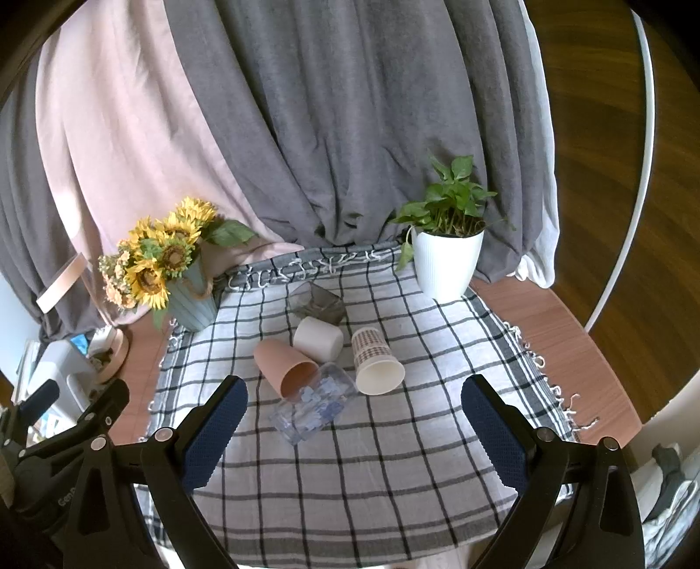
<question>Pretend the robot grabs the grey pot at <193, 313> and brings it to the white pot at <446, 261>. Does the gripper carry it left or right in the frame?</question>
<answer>right</answer>
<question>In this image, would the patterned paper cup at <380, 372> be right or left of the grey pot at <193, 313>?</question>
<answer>right</answer>
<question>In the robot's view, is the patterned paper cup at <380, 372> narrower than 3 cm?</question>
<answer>no</answer>
